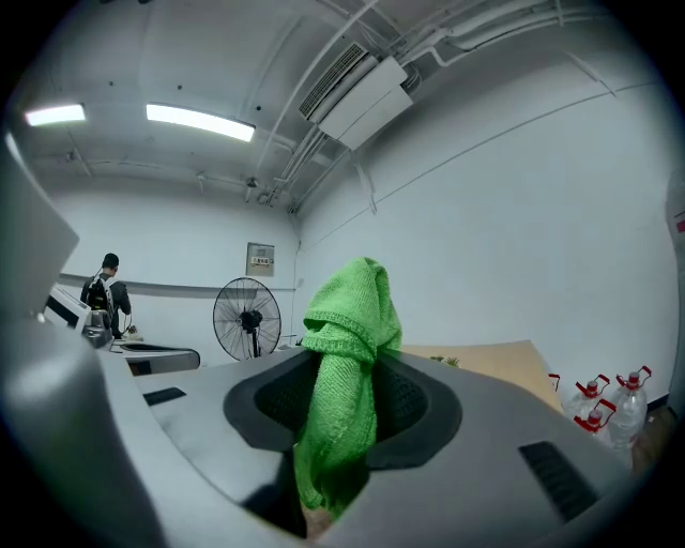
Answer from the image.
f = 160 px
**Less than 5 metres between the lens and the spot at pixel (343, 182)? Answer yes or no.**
Yes.

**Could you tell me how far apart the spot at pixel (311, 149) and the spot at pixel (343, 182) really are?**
0.62 metres.

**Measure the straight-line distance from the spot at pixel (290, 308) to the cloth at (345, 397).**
2.86 metres.

